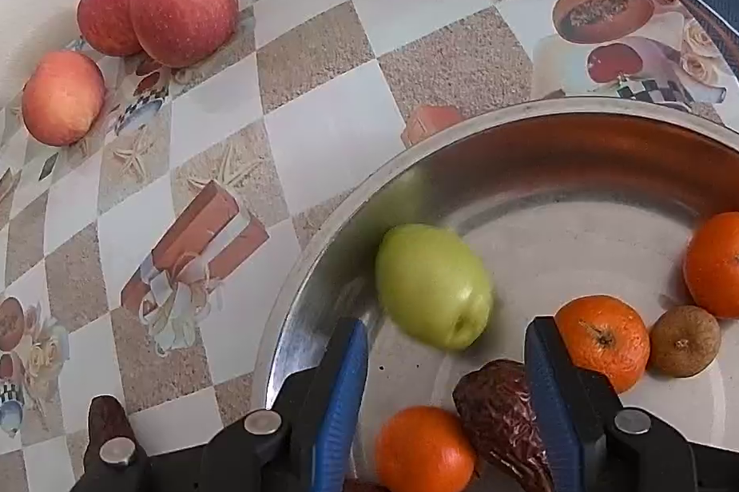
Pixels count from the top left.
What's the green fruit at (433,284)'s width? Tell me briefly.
Maybe 4.5 cm.
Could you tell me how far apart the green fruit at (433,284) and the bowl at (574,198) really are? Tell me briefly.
Somewhere around 7.0 cm.
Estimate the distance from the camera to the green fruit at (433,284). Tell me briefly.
Close to 16.9 cm.
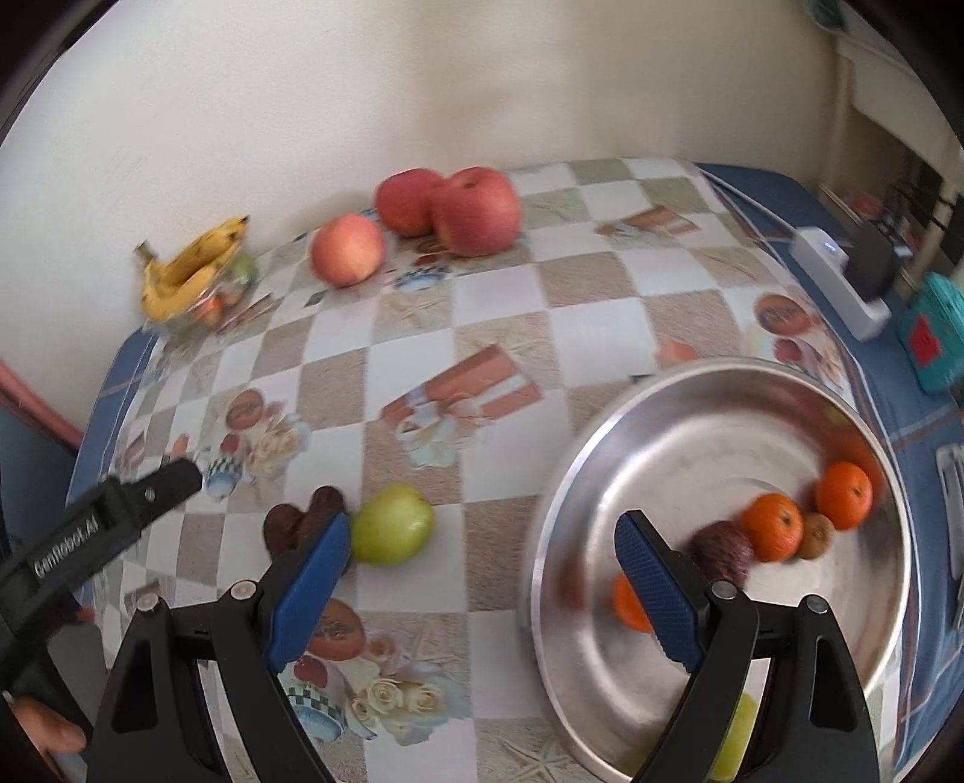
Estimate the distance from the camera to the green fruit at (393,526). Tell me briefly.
Close to 17.4 cm.
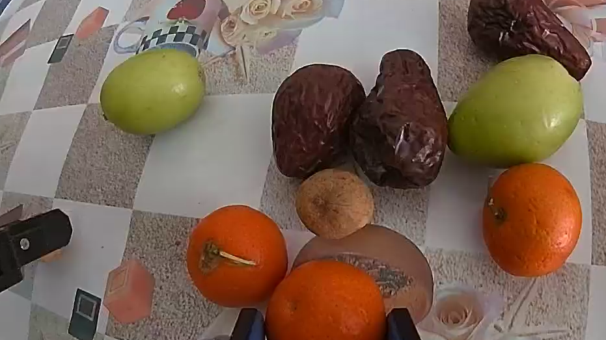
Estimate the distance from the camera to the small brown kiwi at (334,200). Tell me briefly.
Close to 13.2 cm.
